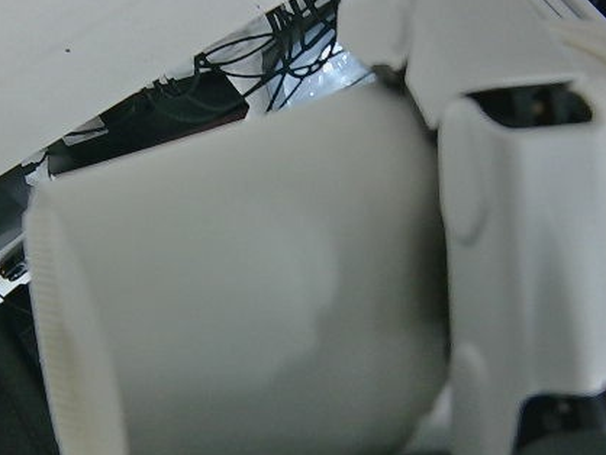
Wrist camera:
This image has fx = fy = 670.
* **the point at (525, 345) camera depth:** 9 cm
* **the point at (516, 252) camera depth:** 9 cm
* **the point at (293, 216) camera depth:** 11 cm
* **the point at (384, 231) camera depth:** 11 cm
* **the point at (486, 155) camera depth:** 9 cm
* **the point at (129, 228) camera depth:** 11 cm
